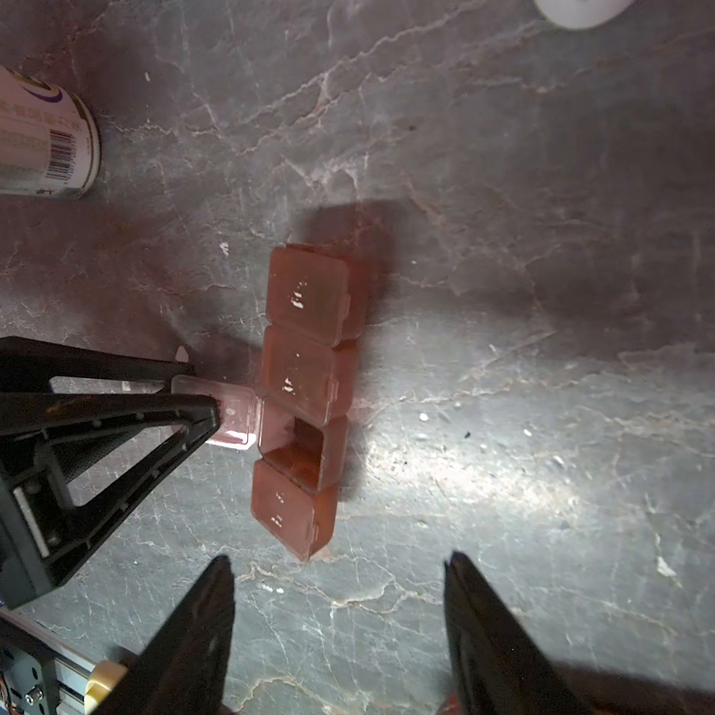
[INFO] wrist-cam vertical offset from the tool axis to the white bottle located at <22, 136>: up by 0.086m
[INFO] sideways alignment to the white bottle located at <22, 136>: left by 0.127m
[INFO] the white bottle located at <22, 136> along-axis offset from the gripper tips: 0.127m
